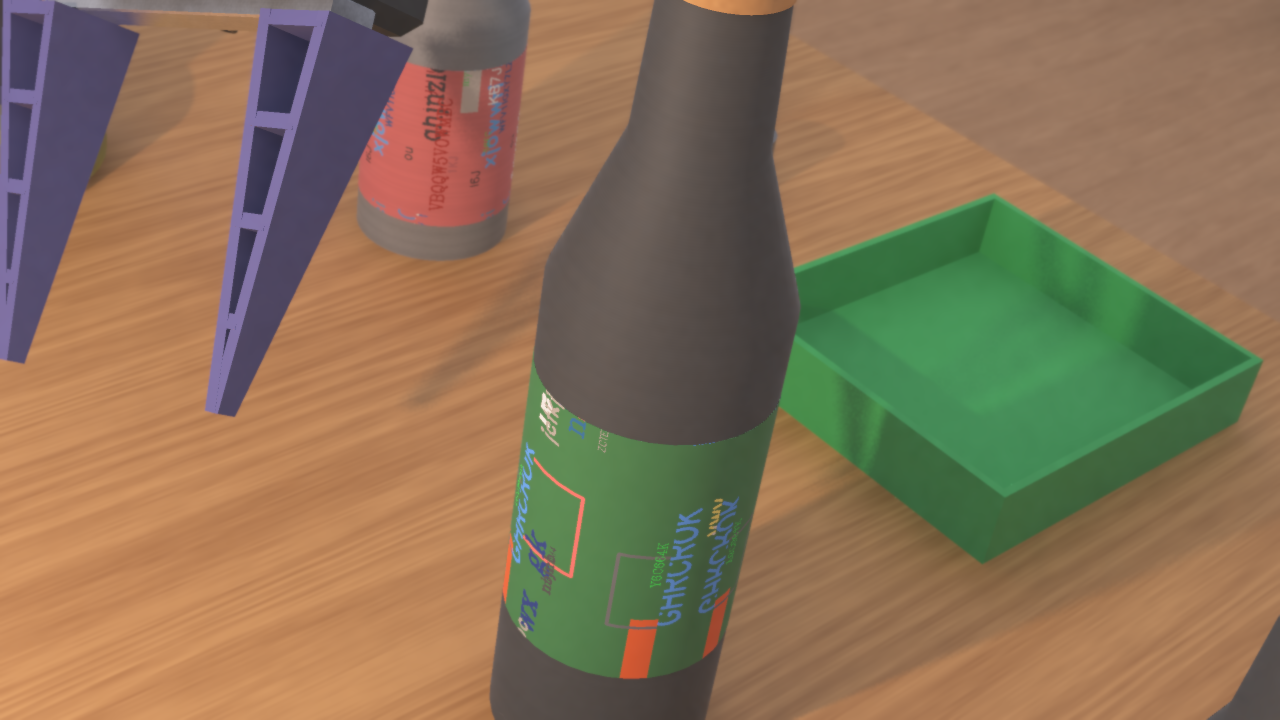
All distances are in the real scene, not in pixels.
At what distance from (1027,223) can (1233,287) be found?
1.554 metres

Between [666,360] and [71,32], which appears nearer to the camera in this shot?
[666,360]

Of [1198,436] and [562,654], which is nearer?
[562,654]

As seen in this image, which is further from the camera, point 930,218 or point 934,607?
point 930,218

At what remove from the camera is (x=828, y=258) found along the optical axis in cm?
64.9

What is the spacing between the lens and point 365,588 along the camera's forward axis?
0.519 m

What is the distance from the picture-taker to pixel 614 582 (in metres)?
0.431

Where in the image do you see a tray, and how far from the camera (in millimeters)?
(1001, 372), 650 millimeters

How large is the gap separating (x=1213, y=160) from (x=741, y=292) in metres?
2.165

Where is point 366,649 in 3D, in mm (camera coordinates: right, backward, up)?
(-76, -500, -80)

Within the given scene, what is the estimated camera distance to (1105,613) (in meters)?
0.556

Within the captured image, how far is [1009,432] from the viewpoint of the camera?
621 mm

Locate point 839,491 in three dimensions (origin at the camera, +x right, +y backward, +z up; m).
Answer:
(0.065, -0.586, -0.043)

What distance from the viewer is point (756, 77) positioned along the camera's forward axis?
1.219ft

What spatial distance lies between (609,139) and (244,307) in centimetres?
38.8

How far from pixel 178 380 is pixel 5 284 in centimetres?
15.0

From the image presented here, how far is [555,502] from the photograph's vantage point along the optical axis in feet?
1.400

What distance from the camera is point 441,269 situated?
0.659 metres
